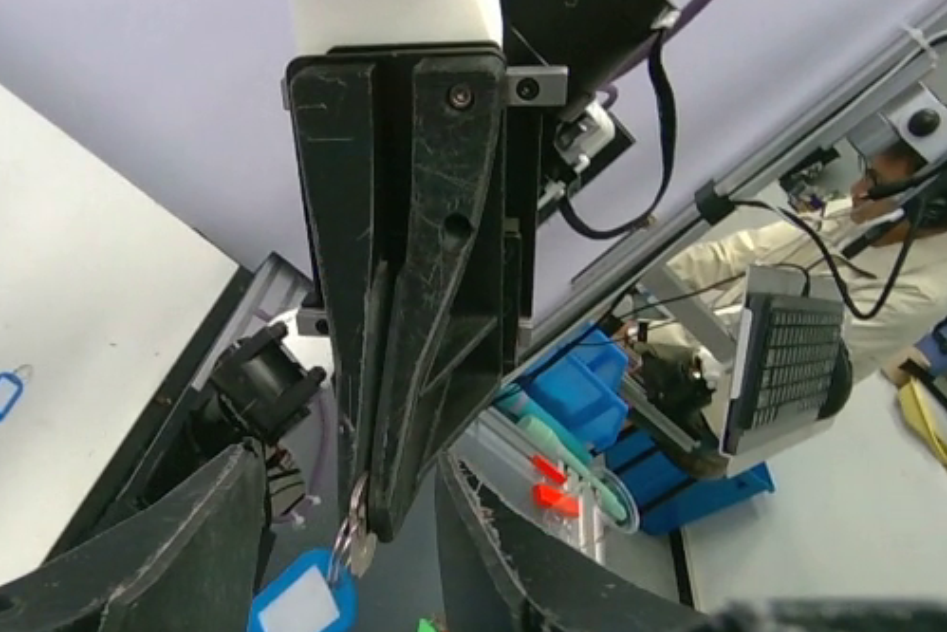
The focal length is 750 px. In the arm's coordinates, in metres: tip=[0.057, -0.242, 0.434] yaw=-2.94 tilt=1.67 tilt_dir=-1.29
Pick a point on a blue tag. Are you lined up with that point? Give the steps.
Blue tag: at (304, 613)
Spot straight below the gripper: below the image
Offset right in the image: about 0.026 m
Offset up in the image: about -0.002 m
Image right, in the arm's axes = (cos(yaw), sin(yaw)) = (cos(-2.94), sin(-2.94)) = (-0.980, -0.200)
Image up, in the arm's axes = (-sin(yaw), cos(yaw)) = (0.200, -0.980)
Move = offset right * image right + offset up * image up = 0.026 * (-0.980, -0.200) + (-0.002) * (0.200, -0.980) = (-0.026, -0.003) m
New position = tip + move = (0.057, -0.242) + (-0.026, -0.003) = (0.031, -0.245) m
Length of the move = sqrt((-0.026)^2 + (-0.003)^2) = 0.026 m
Lined up (within 0.02 m)? 0.026 >= 0.02, so no
